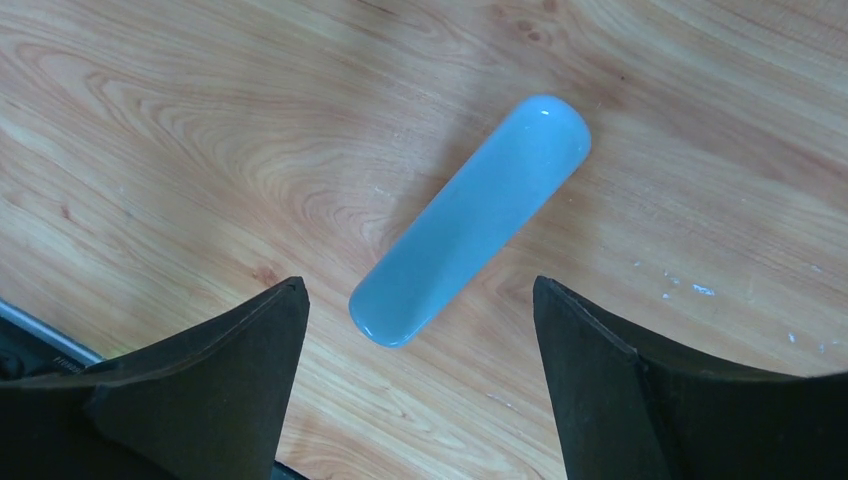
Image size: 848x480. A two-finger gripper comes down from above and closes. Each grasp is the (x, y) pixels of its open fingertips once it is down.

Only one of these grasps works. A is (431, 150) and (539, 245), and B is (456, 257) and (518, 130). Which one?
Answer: A

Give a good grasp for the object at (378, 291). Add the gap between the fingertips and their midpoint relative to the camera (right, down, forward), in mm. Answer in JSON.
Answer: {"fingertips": [[421, 169], [520, 258]], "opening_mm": 51, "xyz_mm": [20, -9, 164]}

